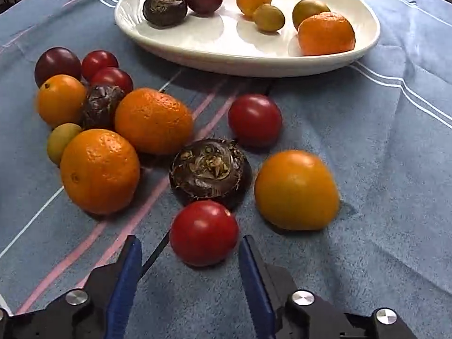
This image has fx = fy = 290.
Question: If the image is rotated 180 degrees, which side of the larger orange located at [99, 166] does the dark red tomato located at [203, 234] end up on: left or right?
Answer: left

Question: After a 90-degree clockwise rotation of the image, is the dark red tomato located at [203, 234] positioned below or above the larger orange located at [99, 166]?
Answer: below

